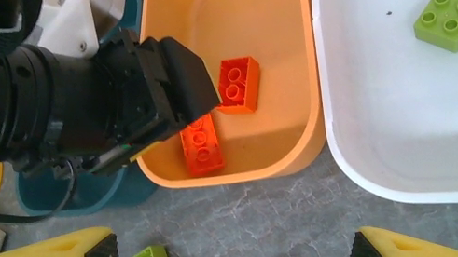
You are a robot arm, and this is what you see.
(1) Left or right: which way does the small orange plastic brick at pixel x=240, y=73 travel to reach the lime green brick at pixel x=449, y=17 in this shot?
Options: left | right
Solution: right
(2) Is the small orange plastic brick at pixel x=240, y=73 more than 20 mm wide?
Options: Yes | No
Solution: Yes
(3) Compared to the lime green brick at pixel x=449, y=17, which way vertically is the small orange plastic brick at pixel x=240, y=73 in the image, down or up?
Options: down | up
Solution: down
